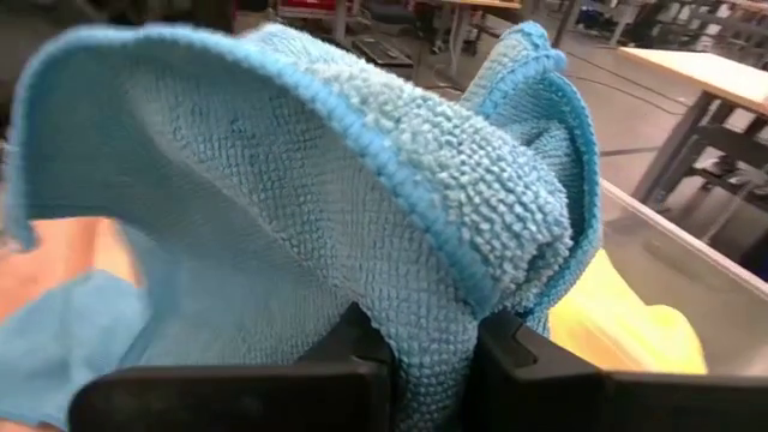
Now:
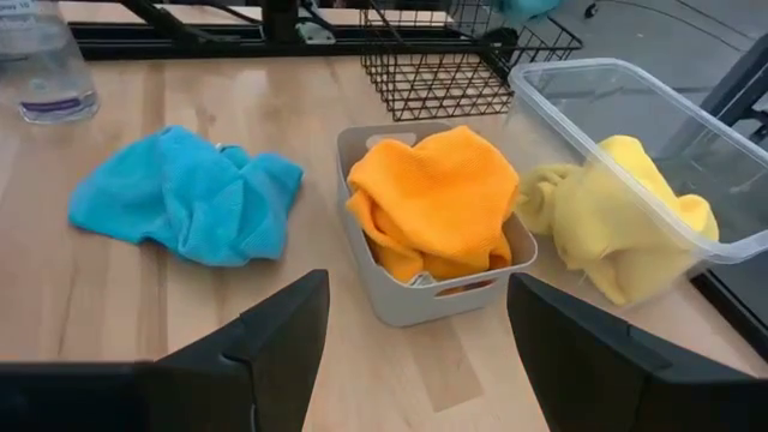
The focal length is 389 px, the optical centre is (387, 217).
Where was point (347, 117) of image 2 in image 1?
hidden
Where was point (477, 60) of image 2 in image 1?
hidden
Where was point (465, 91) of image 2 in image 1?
hidden
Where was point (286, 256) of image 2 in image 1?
hidden
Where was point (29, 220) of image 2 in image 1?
out of view
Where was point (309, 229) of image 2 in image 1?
hidden
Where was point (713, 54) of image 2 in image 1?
[645, 116]
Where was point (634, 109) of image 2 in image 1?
hidden
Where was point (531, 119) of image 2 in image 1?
hidden
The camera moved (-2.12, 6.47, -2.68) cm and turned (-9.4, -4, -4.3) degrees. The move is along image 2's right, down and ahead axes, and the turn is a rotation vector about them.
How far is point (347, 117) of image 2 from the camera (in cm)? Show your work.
Same point in image 1: hidden, so can't triangulate
Estimated depth ≈ 53.9 cm
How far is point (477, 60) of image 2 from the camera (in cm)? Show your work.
Same point in image 1: hidden, so can't triangulate
Estimated depth ≈ 72.2 cm
